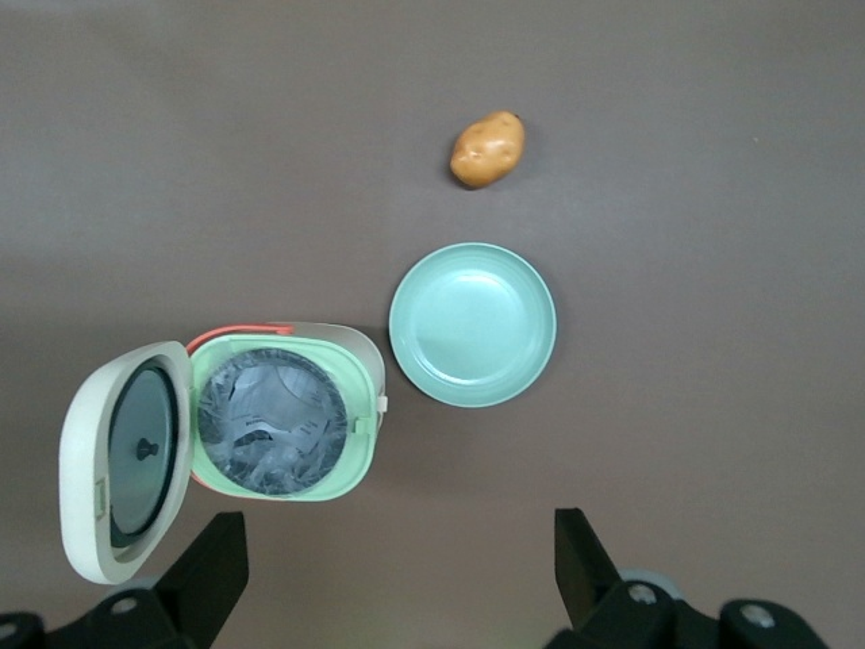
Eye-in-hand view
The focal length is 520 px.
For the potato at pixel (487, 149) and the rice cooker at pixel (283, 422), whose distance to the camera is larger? potato
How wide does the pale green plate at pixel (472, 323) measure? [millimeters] 201
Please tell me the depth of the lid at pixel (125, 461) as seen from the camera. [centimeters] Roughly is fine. 36
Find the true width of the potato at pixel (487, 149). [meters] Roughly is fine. 0.07
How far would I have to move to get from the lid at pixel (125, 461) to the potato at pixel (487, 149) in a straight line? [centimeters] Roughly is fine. 45
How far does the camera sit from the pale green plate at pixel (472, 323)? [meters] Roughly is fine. 0.64
